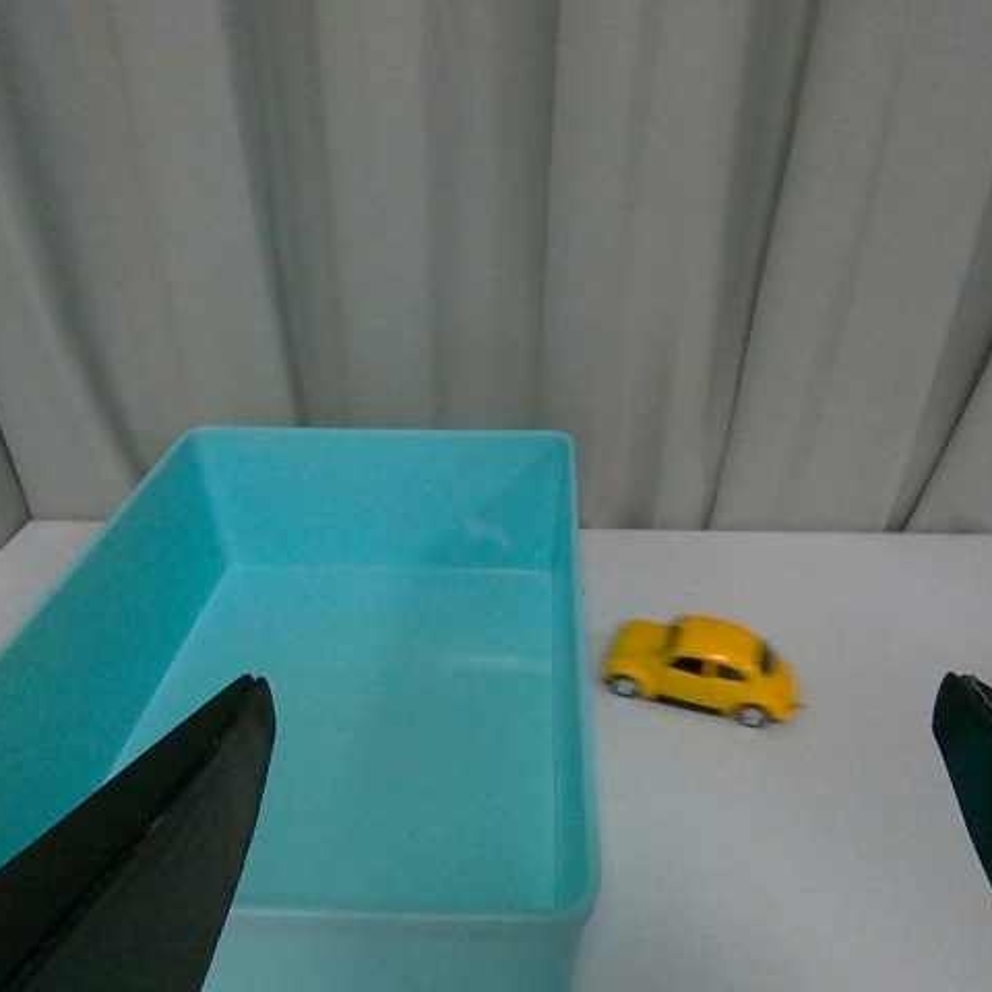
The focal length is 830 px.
### displacement to the turquoise bin at [375, 703], fingertip origin, gripper axes
86 millimeters left; 247 millimeters down; 258 millimeters forward

### What left-right shift would put the TCP in line with the toy at [701, 670]?
91 millimeters right

### Depth reading at the toy at [701, 670]?
Approximately 445 millimeters

